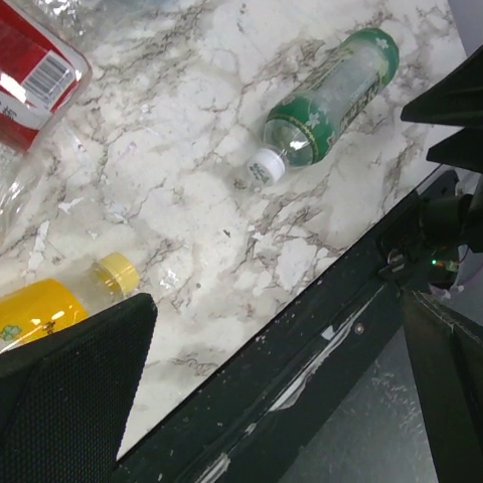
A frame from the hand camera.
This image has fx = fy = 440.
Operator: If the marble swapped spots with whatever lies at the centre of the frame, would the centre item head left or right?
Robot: left
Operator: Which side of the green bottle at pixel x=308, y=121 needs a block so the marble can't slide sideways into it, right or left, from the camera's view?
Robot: left
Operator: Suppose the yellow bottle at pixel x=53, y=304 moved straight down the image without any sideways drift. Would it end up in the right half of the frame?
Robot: no
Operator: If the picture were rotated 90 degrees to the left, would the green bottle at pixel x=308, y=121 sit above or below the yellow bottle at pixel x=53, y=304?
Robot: above
